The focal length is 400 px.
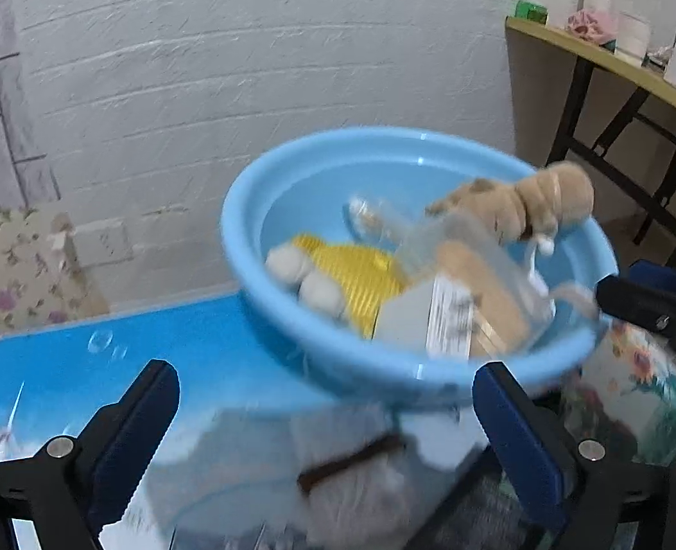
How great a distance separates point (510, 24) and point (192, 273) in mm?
843

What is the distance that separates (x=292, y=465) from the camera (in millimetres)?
205

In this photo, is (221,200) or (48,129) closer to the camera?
(48,129)

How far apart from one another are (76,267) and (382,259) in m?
0.720

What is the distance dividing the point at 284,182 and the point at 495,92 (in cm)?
67.4

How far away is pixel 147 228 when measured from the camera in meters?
0.687

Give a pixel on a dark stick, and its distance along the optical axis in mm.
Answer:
[354,461], 177 mm

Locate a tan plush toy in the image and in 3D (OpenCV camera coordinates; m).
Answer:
(533, 205), at (0.126, -0.043, 0.228)

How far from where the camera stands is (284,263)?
177 millimetres

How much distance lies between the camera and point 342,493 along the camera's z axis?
172 millimetres

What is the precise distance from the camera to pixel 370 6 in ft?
1.785

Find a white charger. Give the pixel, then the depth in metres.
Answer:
(424, 323), 0.164 metres

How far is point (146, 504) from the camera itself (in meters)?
0.175

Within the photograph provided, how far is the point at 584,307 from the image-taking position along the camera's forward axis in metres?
0.172

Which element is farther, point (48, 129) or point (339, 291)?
point (48, 129)

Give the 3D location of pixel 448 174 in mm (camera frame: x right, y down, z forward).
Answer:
(97, -87, 327)

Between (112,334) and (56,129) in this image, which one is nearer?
(112,334)

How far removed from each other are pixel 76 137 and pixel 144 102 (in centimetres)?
13.6

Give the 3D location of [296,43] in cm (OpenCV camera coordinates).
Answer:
(-6.4, -37.2, 55.5)

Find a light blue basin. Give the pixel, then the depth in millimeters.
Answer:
[257,268], 182 millimeters

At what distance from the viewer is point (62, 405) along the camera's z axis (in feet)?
0.693

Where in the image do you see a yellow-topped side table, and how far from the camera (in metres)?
(642,81), 0.403 metres
